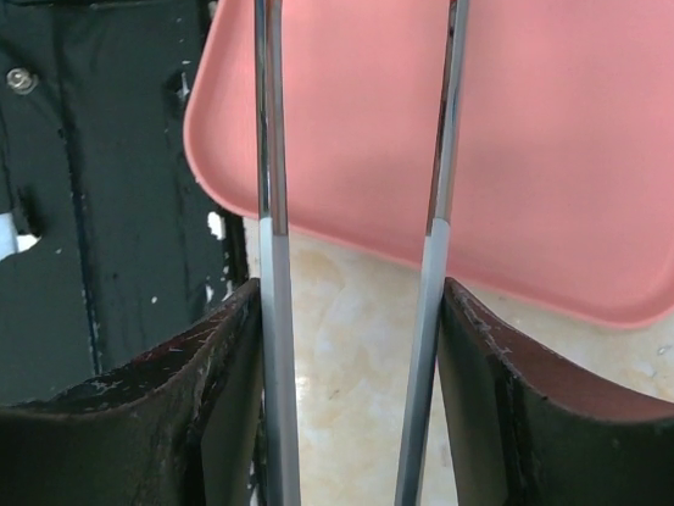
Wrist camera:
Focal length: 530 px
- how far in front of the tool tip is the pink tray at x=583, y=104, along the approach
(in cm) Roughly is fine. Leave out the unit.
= 10
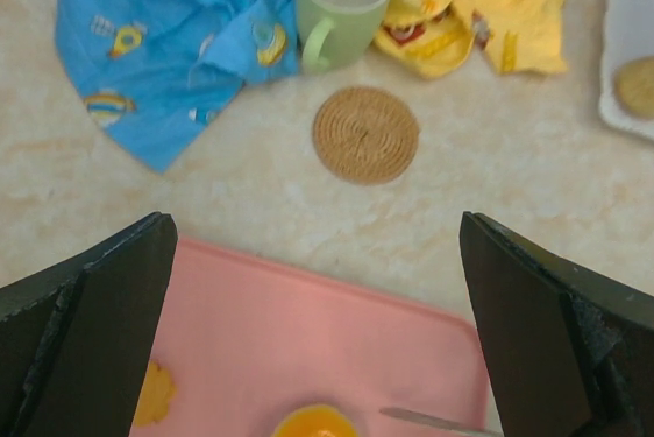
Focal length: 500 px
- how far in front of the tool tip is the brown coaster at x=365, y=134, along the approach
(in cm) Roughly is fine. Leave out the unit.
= 24
